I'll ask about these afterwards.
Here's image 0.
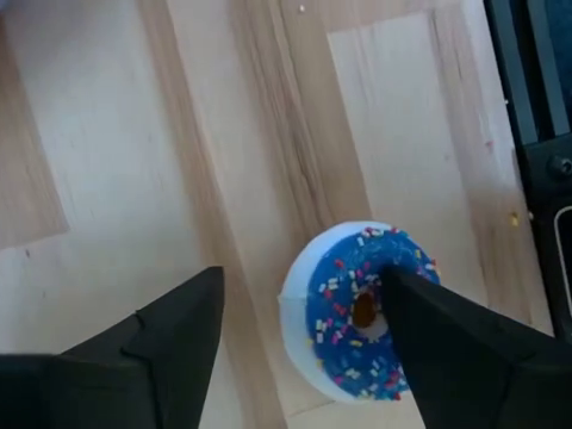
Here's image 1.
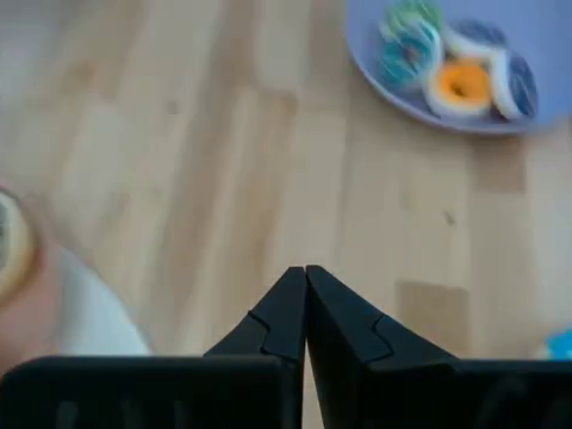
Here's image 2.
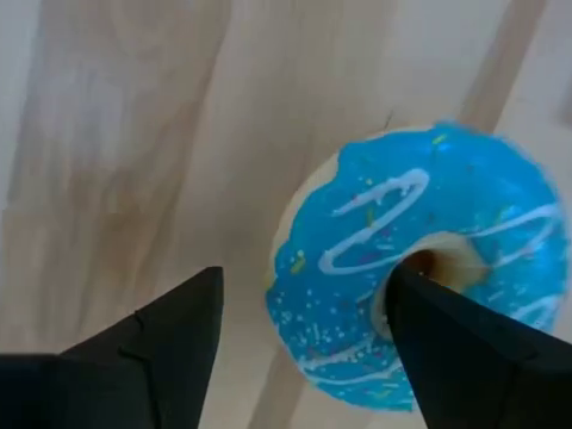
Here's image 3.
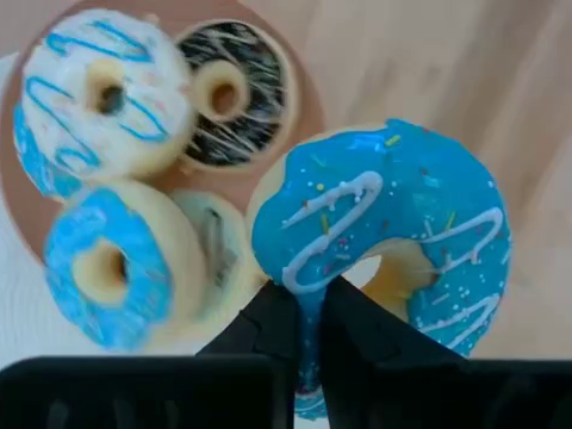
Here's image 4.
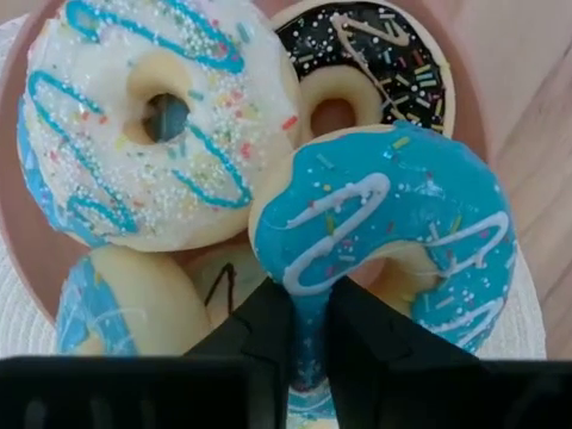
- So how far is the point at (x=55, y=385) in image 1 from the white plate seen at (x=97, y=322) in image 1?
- 0.247 metres
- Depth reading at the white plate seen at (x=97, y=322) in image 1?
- 0.251 metres
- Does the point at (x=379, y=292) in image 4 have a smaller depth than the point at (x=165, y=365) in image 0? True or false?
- false
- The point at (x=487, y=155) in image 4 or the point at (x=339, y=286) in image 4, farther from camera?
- the point at (x=487, y=155) in image 4
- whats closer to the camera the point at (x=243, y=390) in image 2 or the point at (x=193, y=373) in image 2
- the point at (x=193, y=373) in image 2
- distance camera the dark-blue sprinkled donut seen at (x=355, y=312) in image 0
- 0.100 metres
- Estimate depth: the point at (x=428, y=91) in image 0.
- 0.116 metres
